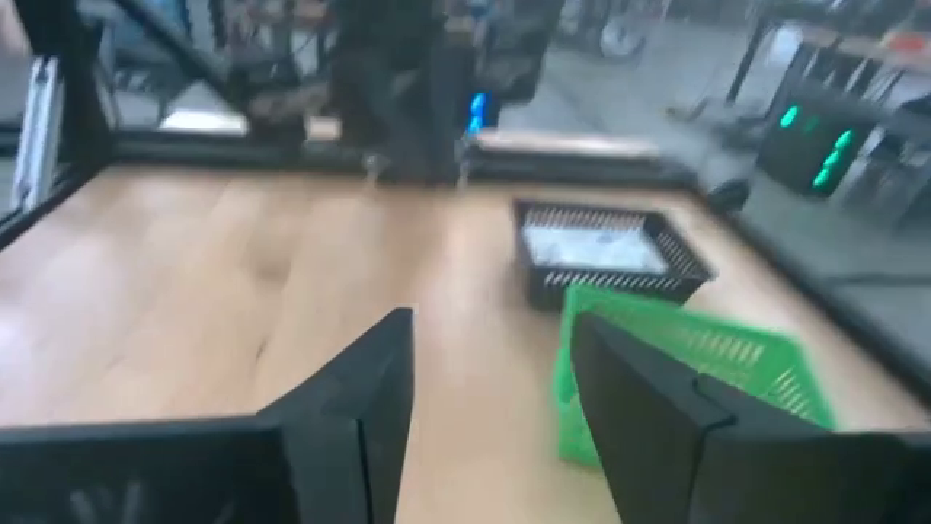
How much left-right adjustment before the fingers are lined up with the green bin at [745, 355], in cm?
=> 18.3 cm right.
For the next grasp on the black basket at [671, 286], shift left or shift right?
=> Right.
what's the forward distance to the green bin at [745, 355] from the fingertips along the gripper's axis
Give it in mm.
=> 183 mm.
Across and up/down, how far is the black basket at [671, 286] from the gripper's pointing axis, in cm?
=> 15.1 cm right and 9.2 cm down.
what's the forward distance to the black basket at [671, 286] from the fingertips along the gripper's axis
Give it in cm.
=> 24.1 cm.
